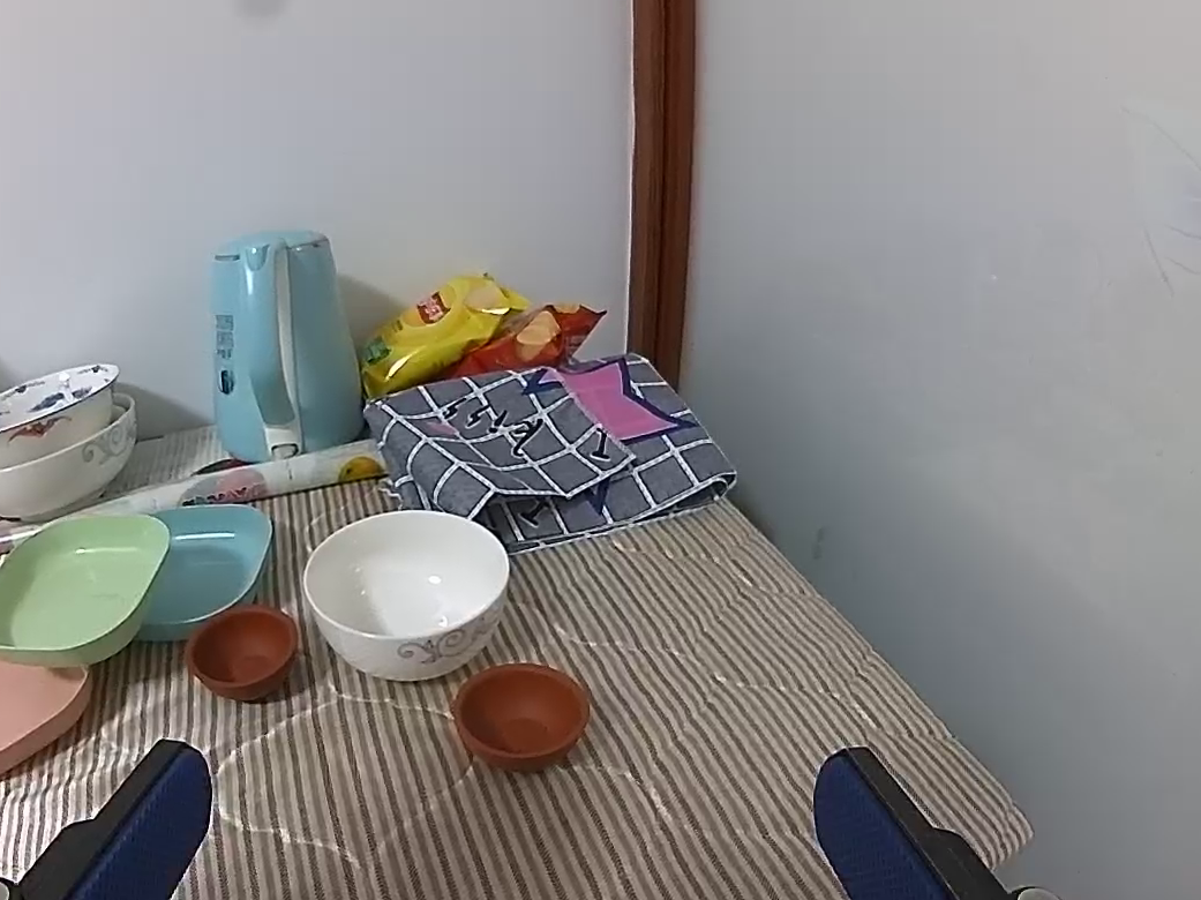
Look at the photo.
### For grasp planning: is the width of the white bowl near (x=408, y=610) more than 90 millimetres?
Yep

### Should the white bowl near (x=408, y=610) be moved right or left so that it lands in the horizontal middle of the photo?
Right

